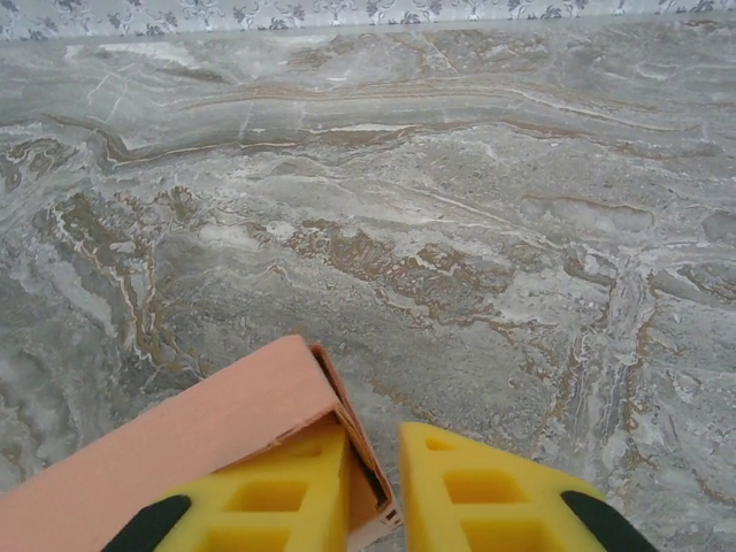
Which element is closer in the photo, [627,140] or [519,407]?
[519,407]

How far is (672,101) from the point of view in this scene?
28.4 cm

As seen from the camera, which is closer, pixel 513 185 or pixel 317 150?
pixel 513 185

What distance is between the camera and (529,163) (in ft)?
0.88

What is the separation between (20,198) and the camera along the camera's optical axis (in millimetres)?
289

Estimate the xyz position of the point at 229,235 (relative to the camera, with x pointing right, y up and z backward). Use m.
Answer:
(-0.081, 0.024, -0.259)

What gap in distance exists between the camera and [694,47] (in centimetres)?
30.9

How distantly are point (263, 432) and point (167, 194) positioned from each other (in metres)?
0.23

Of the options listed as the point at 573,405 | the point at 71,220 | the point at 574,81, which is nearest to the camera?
the point at 573,405

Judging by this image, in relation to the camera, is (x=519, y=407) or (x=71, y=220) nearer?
(x=519, y=407)

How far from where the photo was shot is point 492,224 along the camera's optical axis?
24.7 cm

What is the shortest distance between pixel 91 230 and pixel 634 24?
401 mm

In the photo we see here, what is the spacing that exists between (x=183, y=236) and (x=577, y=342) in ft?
0.72

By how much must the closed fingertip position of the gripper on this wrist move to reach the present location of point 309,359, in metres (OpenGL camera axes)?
(-0.014, 0.017, -0.005)

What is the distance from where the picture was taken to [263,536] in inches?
2.30

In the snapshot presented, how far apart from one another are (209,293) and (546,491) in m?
0.21

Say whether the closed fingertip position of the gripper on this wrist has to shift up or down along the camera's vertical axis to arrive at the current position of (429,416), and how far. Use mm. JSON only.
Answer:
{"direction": "down", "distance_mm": 26}

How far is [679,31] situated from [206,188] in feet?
1.14

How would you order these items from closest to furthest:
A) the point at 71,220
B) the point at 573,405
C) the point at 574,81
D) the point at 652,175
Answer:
1. the point at 573,405
2. the point at 652,175
3. the point at 71,220
4. the point at 574,81

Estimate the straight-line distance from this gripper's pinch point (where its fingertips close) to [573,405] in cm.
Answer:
13.5

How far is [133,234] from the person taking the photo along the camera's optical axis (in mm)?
266

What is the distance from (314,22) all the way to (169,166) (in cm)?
18.6

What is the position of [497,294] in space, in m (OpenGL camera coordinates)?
(0.064, -0.009, -0.225)

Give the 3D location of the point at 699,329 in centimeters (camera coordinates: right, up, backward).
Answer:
(15.3, -2.5, -20.7)

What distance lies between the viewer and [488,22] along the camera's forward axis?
347mm

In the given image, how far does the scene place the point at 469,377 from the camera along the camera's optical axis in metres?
0.20

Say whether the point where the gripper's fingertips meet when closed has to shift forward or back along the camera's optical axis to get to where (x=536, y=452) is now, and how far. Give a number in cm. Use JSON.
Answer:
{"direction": "forward", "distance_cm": 9.3}
